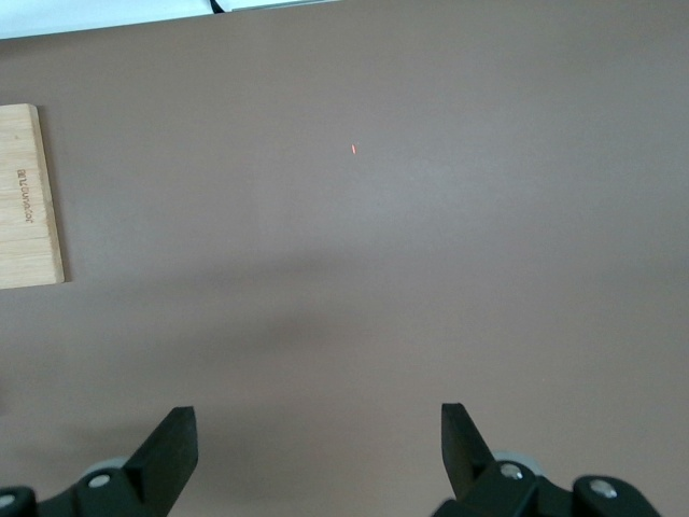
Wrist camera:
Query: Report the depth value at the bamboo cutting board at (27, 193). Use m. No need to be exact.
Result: That's 0.54 metres.
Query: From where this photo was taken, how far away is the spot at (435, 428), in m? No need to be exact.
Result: It's 0.58 metres away.
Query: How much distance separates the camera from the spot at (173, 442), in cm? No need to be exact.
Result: Somewhere near 13 centimetres.
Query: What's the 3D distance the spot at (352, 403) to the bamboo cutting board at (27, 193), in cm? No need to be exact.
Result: Estimated: 52 centimetres.
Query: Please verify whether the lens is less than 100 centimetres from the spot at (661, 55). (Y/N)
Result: Y
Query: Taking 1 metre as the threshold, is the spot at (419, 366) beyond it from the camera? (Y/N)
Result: N
